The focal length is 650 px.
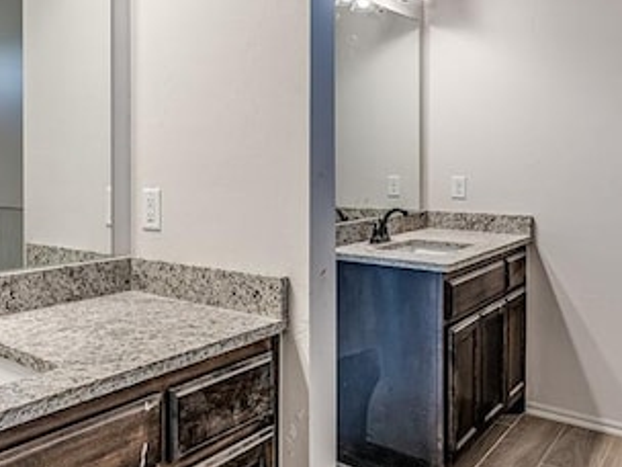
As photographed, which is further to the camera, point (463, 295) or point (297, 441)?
point (463, 295)

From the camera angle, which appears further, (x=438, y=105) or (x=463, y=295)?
(x=438, y=105)

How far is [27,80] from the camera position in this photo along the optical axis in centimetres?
176

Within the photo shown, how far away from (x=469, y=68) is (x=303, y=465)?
8.61 ft

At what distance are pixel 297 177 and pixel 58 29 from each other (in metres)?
0.87

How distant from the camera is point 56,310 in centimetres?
171

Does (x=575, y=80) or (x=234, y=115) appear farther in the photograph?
(x=575, y=80)

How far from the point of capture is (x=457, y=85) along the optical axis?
3.73 metres

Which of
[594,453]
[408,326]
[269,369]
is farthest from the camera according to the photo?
[594,453]

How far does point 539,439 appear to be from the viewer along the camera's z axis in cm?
339

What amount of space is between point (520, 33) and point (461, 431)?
202 cm

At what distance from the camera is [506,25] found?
3.57m

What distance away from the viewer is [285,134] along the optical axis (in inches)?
65.6

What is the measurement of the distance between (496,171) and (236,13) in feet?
7.55

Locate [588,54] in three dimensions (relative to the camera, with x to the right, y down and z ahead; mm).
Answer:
(1340, -895, 3386)

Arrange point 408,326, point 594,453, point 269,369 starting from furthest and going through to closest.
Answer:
1. point 594,453
2. point 408,326
3. point 269,369

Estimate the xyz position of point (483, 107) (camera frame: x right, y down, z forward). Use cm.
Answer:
(92, -70, 367)

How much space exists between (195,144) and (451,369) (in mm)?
1517

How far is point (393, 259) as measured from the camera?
2778mm

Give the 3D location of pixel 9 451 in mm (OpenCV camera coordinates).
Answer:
(-503, 362, 1050)

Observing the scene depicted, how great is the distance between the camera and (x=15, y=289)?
1.66 metres

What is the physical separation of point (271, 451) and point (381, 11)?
96.8 inches

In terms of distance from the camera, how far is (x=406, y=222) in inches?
145
